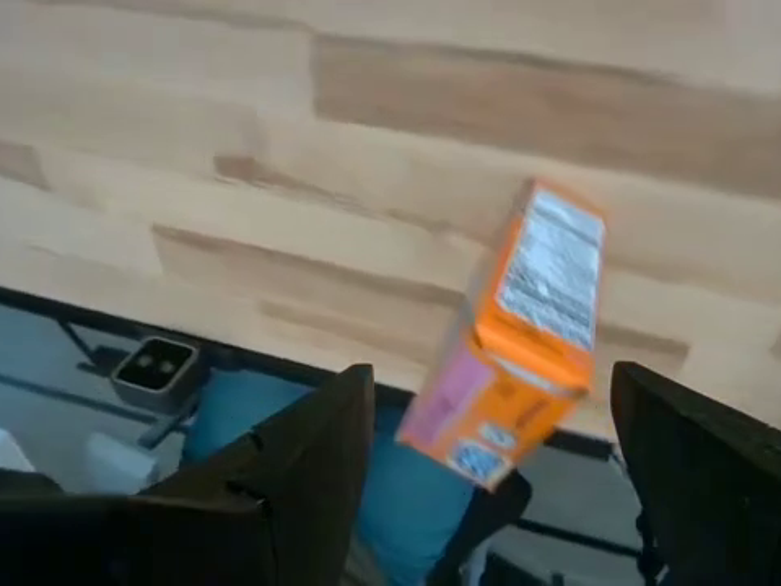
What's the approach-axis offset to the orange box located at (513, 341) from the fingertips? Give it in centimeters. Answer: Approximately 5.5 cm.
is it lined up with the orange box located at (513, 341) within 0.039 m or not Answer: Yes.
